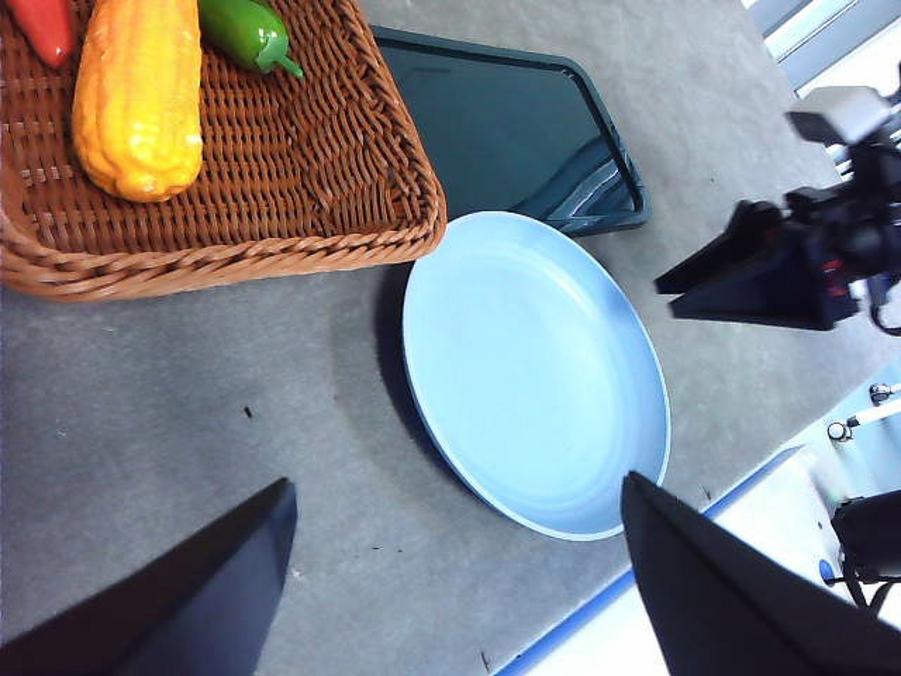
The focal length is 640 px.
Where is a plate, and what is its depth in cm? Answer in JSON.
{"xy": [535, 373], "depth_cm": 39.8}
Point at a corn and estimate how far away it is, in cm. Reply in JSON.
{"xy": [138, 88], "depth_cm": 25.2}
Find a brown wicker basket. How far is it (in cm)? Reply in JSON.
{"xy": [296, 169], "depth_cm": 34.3}
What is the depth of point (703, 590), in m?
0.09
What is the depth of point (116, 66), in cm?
25.3
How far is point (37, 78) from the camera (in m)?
0.28
